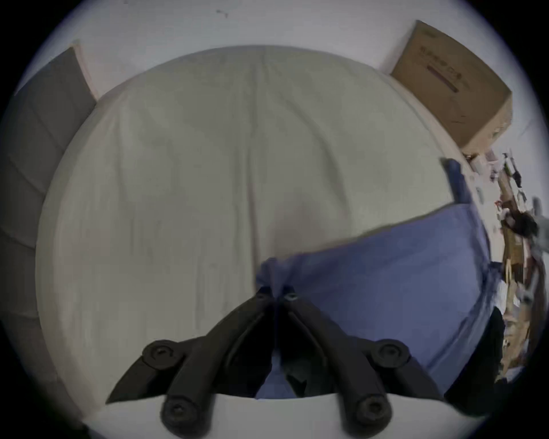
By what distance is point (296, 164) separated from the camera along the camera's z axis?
0.517 feet

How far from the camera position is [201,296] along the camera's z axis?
109 millimetres

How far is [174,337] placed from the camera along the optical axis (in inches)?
3.65

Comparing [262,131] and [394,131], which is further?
[394,131]

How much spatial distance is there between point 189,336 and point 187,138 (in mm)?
203

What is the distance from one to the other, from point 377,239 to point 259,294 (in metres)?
0.126

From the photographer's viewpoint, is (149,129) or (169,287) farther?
(149,129)

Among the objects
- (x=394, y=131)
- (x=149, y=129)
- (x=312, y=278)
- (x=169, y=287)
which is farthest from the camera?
(x=394, y=131)

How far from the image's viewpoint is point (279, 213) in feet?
0.453

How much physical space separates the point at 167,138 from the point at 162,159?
38mm

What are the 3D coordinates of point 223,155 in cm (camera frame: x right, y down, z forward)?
(-5.2, -6.7, 15.4)

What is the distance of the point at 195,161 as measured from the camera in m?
0.148

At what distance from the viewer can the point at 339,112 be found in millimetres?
207

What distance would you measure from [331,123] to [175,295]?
265mm

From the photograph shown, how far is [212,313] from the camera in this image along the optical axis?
0.105 metres

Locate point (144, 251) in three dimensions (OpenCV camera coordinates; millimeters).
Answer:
(-117, 28, 113)

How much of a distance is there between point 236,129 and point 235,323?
0.620 ft

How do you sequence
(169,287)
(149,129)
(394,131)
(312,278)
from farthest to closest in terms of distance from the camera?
(394,131) → (149,129) → (312,278) → (169,287)

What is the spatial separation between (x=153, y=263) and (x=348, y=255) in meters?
0.176

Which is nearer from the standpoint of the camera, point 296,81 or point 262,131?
point 262,131

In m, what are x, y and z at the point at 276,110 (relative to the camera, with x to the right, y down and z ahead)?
(0.002, -0.150, 0.190)

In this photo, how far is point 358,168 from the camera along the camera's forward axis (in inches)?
6.61

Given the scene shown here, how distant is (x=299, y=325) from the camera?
6.7 cm
